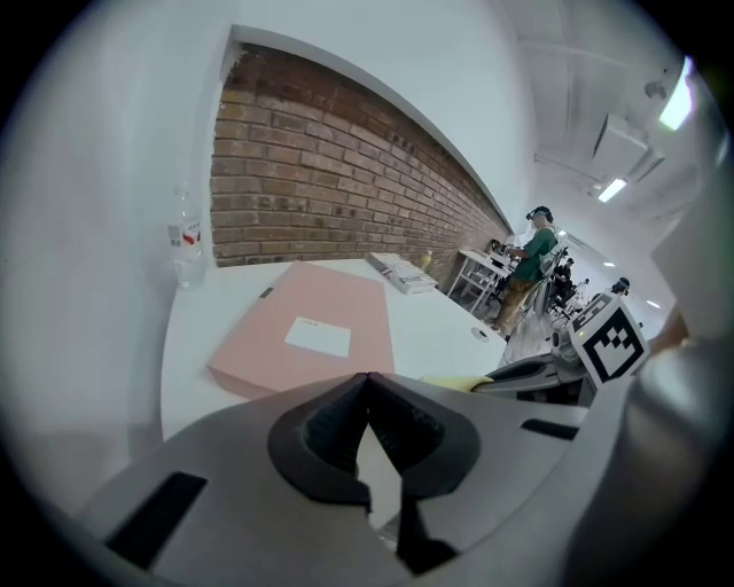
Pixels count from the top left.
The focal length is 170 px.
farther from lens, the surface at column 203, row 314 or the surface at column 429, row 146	surface at column 429, row 146
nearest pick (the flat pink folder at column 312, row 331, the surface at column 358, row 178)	flat pink folder at column 312, row 331
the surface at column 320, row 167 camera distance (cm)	58.1
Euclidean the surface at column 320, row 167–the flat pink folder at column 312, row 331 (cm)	64.2
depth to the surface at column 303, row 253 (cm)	75.5
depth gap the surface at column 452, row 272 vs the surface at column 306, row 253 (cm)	137.8
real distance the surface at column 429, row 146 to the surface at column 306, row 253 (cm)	93.7
